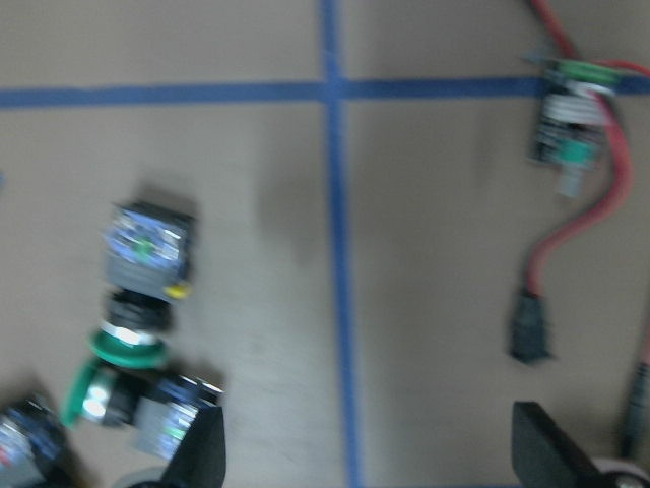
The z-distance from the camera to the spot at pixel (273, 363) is 26 centimetres.
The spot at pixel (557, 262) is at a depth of 24 centimetres.
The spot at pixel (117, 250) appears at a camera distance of 24 centimetres.
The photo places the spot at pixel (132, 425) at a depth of 26 centimetres.
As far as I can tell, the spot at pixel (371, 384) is 27 centimetres from the camera.
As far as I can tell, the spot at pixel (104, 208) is 25 centimetres from the camera.
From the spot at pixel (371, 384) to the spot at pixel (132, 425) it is 13 centimetres.
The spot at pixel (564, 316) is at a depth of 25 centimetres.
